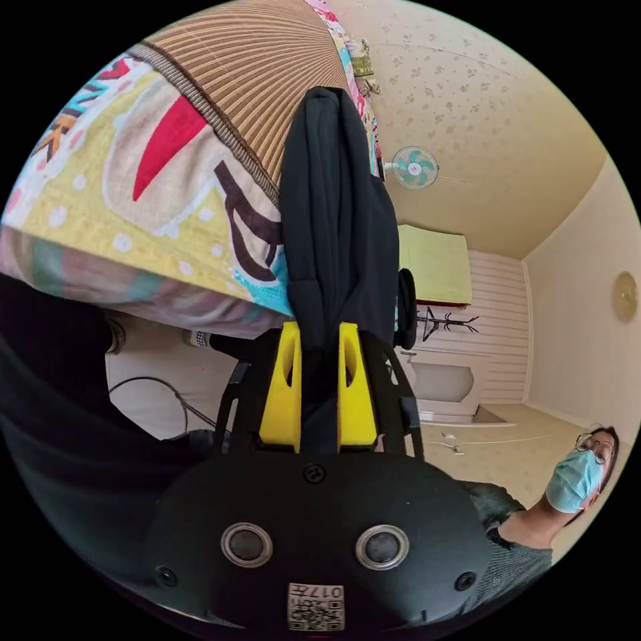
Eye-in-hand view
- the spot at pixel (469, 354) range from camera (meters): 1.7
- camera-to-spot at pixel (442, 309) distance (meters): 1.8
- estimated depth of the spot at pixel (468, 334) (meters): 1.7
